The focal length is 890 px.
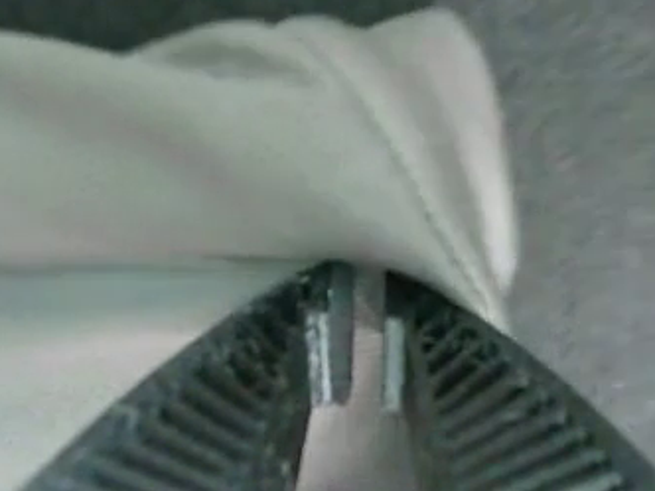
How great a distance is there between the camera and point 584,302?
0.146 metres

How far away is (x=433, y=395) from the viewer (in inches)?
4.20

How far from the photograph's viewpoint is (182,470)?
9.5cm

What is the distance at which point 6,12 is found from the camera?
13.6cm

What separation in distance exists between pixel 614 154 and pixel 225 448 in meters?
0.078

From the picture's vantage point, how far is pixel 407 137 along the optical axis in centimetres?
12.8

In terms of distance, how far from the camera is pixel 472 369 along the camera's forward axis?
0.110 metres

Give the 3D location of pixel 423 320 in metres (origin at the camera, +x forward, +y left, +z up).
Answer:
(0.123, -0.013, -0.010)

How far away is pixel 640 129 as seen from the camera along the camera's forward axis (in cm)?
13.7

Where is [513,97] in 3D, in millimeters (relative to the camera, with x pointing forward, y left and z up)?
(137, -29, 23)

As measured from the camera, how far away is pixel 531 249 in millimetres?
144

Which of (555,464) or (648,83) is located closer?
(555,464)

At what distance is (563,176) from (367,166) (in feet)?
0.115

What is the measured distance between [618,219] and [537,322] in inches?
0.86

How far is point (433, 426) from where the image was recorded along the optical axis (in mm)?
101

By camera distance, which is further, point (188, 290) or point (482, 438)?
point (188, 290)

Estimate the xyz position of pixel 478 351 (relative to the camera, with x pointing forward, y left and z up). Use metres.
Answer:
(0.114, -0.019, -0.014)

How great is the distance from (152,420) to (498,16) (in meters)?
0.077

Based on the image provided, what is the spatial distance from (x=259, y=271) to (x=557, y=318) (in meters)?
0.050

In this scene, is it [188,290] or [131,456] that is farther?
[188,290]
